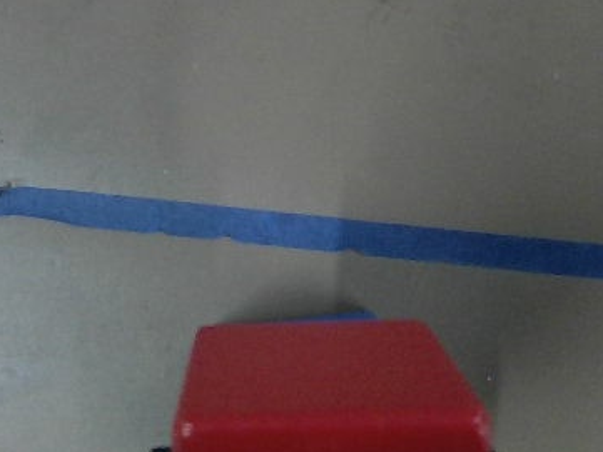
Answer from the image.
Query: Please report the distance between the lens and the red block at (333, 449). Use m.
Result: approximately 0.121 metres
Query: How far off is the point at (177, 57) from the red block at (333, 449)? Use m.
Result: approximately 0.126 metres
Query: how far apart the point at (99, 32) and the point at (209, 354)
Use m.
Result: approximately 0.104 metres
